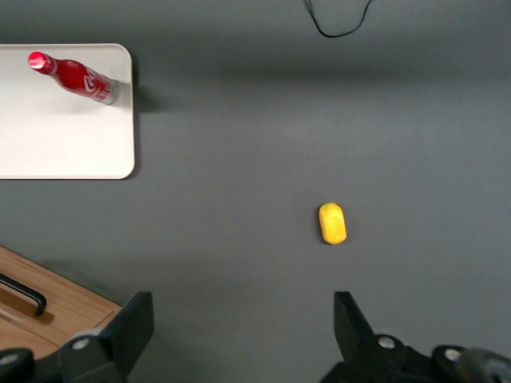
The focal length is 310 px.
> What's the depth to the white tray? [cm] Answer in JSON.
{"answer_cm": 62.4}
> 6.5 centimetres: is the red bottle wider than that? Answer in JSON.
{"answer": false}
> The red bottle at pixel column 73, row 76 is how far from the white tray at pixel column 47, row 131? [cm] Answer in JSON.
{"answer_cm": 20.3}
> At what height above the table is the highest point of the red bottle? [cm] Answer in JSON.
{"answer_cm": 17.3}
